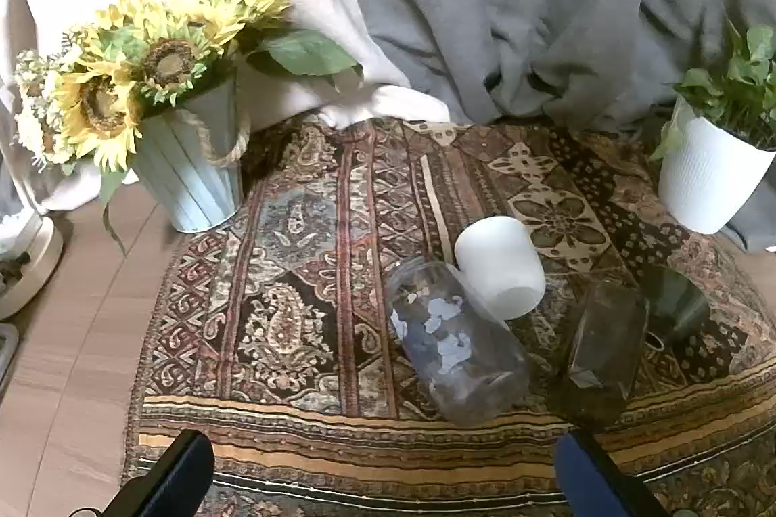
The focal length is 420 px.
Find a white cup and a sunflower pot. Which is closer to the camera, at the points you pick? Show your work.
White cup: at (499, 265), depth ≈ 31.0 cm
Sunflower pot: at (187, 149), depth ≈ 34.5 cm
Depths: 31.0 < 34.5
Answer: white cup
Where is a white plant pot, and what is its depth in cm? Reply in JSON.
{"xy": [714, 173], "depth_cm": 33.8}
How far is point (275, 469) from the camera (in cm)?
27.5
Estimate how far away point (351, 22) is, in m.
0.40
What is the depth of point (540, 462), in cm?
26.9
